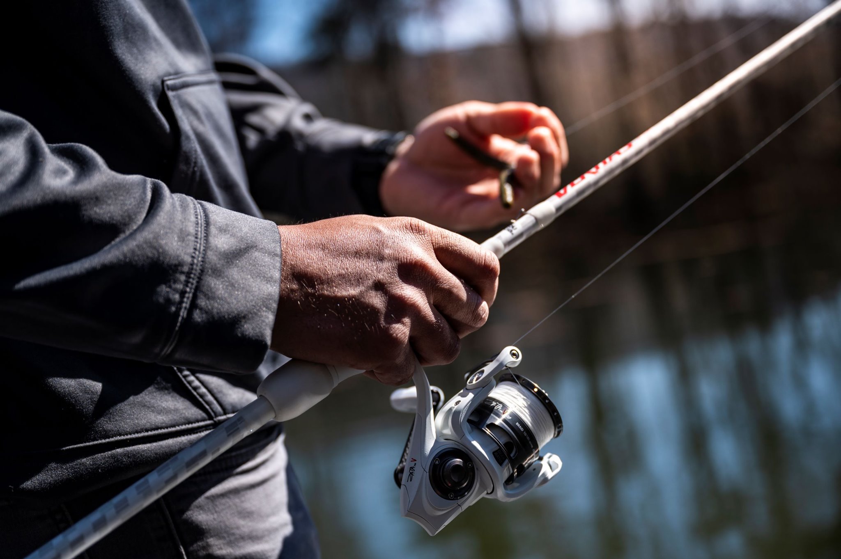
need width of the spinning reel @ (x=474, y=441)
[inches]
about 3.1 in
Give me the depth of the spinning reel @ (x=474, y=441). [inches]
about 21.0 in
